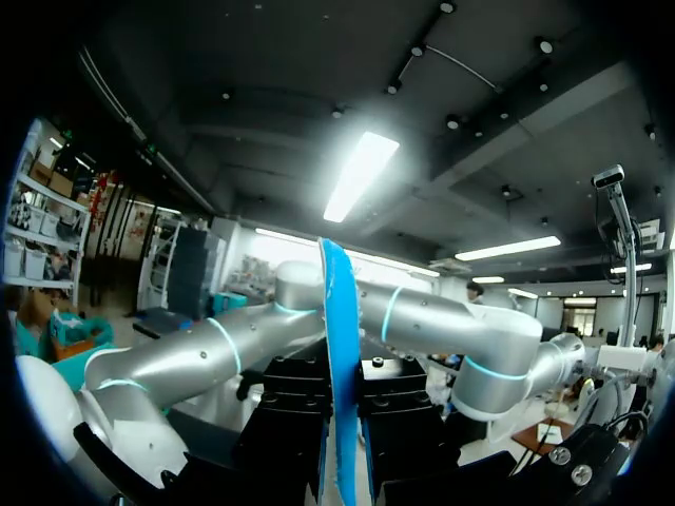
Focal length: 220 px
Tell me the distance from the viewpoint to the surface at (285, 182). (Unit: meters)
Somewhere near 3.679 m.
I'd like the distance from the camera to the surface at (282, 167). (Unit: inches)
That's 127.0 in.
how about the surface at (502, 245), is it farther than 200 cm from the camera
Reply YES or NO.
YES
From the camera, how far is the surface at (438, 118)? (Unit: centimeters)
174.7 cm, roughly.
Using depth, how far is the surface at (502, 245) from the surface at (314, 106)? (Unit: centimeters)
Estimated: 351.3 cm.
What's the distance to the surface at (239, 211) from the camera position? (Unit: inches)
The depth is 177.7 in.
